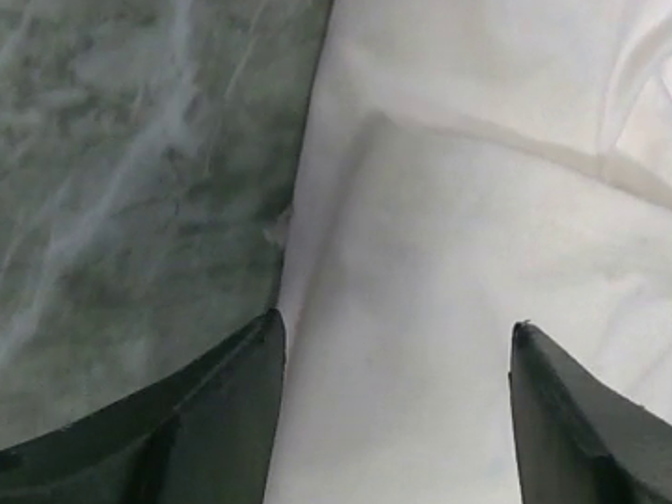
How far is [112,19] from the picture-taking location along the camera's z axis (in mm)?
158

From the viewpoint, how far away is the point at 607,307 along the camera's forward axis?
0.812 ft

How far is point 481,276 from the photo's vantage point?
0.702 ft

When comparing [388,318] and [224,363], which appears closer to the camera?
[224,363]

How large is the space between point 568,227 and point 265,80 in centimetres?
10.7

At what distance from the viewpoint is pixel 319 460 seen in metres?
0.210

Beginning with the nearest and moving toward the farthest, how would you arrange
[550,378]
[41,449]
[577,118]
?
1. [41,449]
2. [550,378]
3. [577,118]

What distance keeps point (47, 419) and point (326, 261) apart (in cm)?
7.6

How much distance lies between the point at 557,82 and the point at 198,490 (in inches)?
6.56

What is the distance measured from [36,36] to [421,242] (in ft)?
0.344

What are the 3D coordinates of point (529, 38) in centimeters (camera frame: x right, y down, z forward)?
(5.6, -6.2, 20.5)

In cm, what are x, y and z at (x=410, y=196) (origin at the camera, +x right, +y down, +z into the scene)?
(2.0, -1.5, 19.6)

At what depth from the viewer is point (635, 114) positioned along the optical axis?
0.238 metres

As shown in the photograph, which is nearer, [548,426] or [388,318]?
[548,426]

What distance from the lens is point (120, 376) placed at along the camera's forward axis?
184 mm

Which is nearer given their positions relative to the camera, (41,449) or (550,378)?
(41,449)

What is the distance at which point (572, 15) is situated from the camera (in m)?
0.210

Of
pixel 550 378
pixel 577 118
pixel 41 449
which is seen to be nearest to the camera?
pixel 41 449

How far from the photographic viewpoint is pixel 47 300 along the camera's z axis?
170 millimetres

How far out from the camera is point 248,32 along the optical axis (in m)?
0.173

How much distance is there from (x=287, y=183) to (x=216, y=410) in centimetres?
9.6

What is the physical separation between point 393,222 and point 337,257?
18mm

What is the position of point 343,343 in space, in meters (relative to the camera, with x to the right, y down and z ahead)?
(0.002, 0.025, 0.200)
